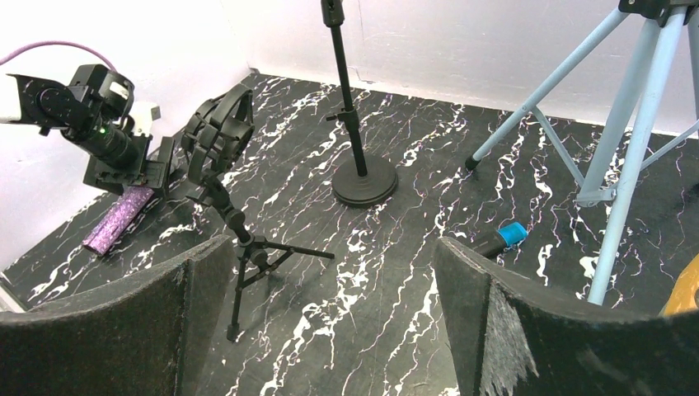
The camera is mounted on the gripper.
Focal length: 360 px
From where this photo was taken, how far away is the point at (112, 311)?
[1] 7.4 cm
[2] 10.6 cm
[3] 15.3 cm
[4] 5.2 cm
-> 1
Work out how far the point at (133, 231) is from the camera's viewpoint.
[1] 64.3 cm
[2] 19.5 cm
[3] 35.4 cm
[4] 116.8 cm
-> 1
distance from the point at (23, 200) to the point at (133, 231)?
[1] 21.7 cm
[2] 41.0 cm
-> 1
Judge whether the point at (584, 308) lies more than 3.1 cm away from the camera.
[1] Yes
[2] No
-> 1
